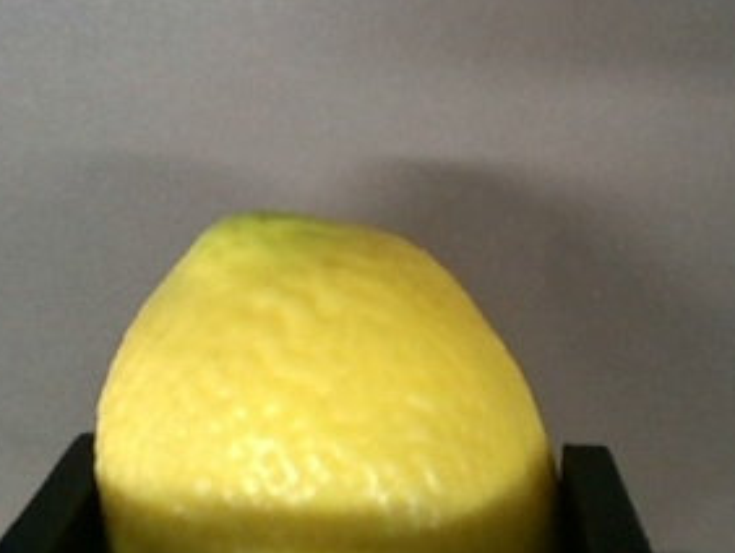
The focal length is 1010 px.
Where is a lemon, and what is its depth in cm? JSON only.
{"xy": [327, 470], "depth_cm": 12.5}
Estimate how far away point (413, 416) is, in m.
0.129
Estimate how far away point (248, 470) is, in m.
0.125
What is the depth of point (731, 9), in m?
0.193
